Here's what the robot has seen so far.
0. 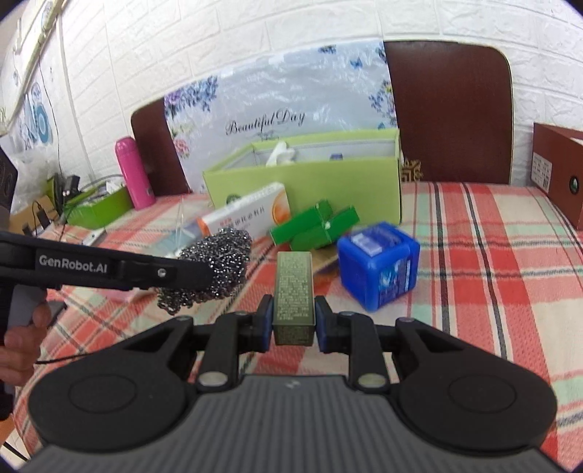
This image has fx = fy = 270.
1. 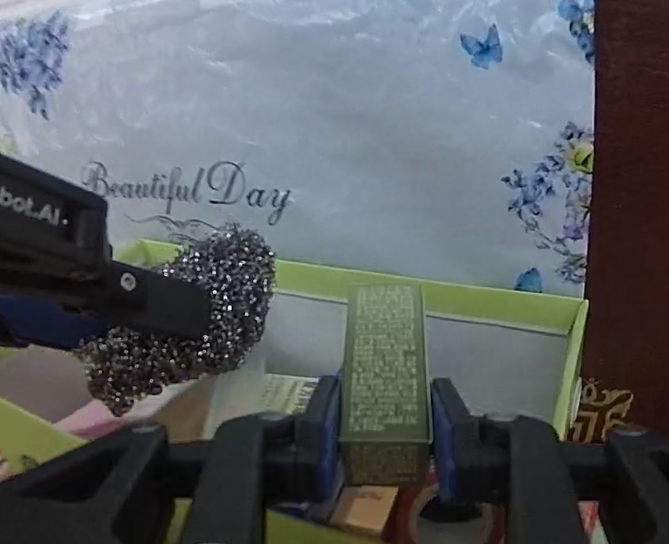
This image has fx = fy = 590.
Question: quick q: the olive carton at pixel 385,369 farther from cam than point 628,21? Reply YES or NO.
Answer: NO

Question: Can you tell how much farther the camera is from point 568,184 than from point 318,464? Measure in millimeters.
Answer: Roughly 156 millimeters farther from the camera.

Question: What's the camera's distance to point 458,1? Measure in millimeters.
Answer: 237 millimeters, roughly.

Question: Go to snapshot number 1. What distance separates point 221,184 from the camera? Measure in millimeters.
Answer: Roughly 334 millimeters.

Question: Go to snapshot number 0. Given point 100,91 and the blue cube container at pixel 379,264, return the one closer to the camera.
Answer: The blue cube container at pixel 379,264 is closer to the camera.

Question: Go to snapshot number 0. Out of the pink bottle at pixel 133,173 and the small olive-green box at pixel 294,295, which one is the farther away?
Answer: The pink bottle is the farther one.

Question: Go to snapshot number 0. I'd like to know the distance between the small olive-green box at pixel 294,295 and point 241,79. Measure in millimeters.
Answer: The distance is about 460 millimeters.

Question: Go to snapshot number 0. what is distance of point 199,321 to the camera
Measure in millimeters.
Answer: I'd estimate 253 millimeters.

